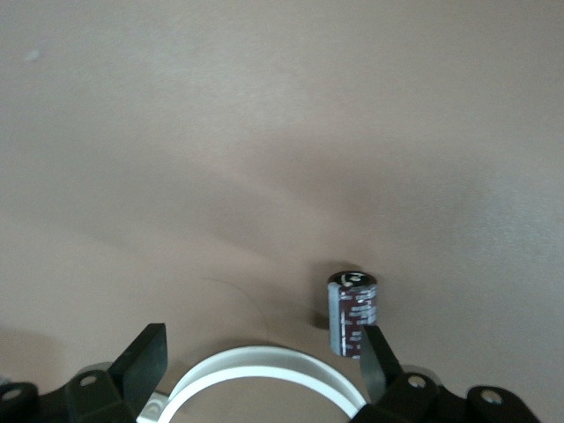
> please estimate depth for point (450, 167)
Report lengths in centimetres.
20.3
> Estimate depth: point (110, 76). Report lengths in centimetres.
20.8
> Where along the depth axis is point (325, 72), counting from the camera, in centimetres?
19.7
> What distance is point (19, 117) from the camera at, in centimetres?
21.9
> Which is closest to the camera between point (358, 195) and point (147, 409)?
point (358, 195)
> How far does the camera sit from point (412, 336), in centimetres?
23.1
